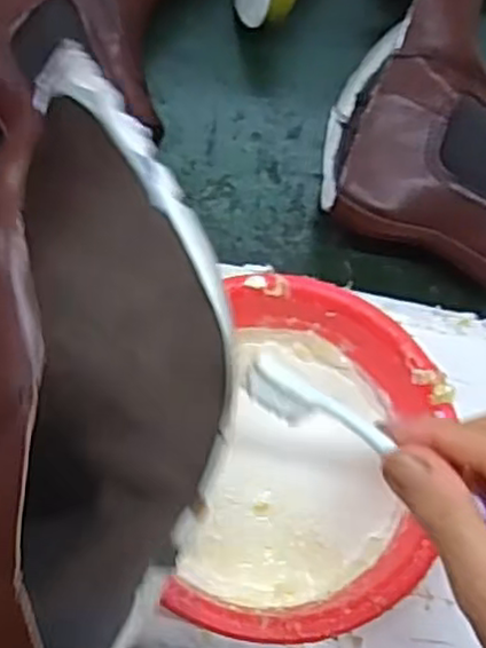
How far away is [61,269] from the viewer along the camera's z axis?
294mm

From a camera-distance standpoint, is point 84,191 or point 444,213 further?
point 444,213

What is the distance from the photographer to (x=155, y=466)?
0.32 metres

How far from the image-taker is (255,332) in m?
0.48

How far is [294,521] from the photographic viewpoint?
43.7 centimetres

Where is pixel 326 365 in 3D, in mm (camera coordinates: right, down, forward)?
(48, 26, 471)

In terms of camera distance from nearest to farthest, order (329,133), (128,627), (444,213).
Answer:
(128,627), (444,213), (329,133)

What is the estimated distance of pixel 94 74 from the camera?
1.031ft

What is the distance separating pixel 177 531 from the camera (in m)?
0.31

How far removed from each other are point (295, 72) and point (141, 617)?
1.567 feet

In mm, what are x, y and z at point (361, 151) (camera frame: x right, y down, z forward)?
(73, -108, 521)

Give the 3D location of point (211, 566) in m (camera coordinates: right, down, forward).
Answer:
(-0.017, 0.134, 0.416)

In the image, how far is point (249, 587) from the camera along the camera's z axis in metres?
0.41

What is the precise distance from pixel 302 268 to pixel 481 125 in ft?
0.47

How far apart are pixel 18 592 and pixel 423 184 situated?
385mm

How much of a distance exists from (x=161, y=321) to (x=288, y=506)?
17.7 centimetres

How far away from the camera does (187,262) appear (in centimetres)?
32.3

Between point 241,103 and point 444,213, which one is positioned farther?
point 241,103

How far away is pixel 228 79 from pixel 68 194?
0.36 meters

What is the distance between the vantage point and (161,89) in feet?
2.03

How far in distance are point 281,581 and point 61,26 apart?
1.302ft

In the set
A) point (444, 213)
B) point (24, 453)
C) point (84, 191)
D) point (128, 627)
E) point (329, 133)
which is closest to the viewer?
point (24, 453)

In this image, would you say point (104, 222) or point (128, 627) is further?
point (104, 222)
